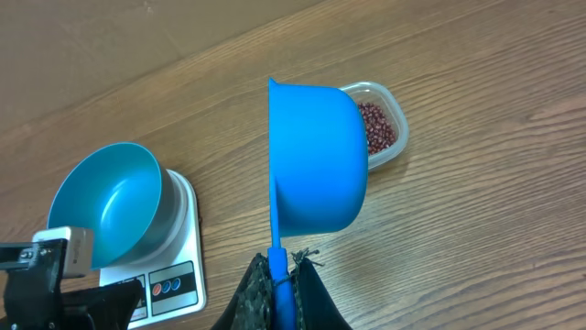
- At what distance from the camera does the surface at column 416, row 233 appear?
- About 36.3 cm.
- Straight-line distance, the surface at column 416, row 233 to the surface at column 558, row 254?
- About 14.3 cm.
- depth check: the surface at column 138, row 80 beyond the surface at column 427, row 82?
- Yes.
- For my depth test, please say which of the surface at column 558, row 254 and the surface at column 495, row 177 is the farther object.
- The surface at column 495, row 177.
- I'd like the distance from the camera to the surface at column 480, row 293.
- About 32.1 cm.
